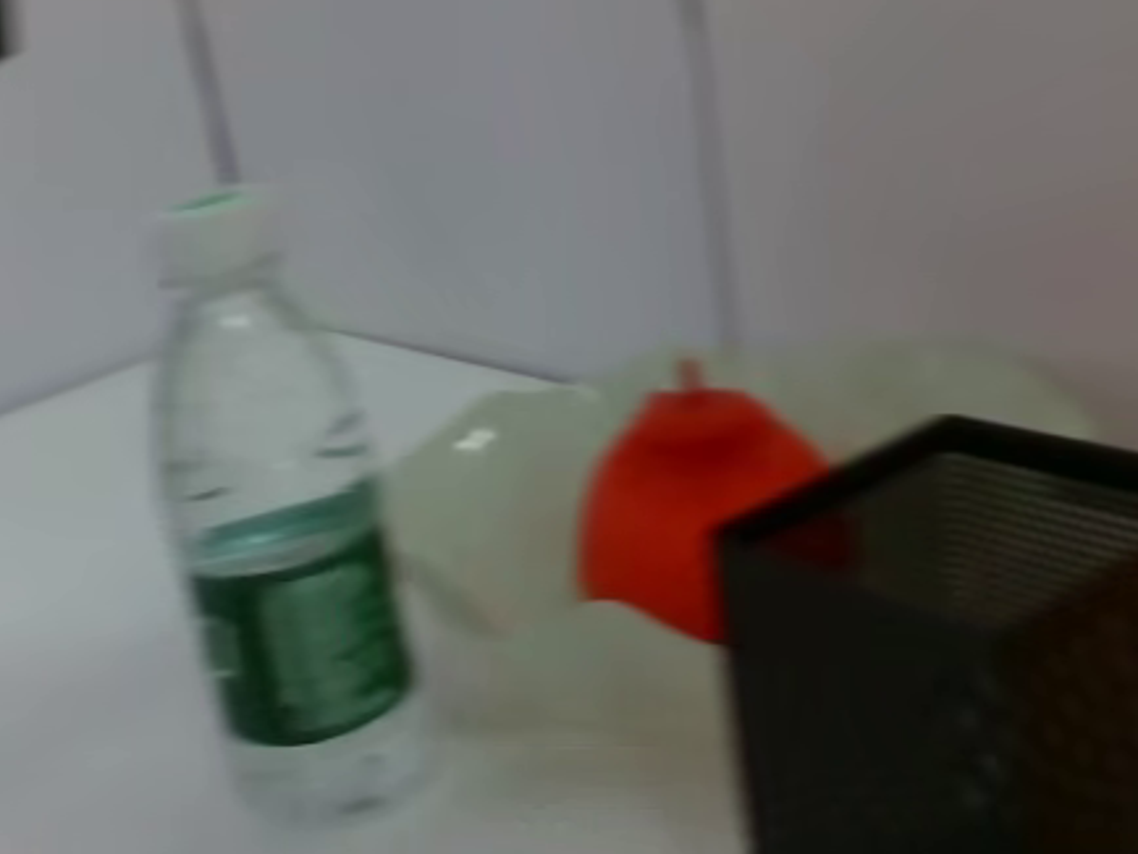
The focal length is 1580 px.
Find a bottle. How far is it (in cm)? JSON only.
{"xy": [263, 449], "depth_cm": 41.7}
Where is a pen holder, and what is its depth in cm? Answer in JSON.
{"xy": [945, 611], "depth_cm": 27.4}
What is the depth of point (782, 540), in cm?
33.2
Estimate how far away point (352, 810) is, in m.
0.46
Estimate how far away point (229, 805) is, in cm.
47.7
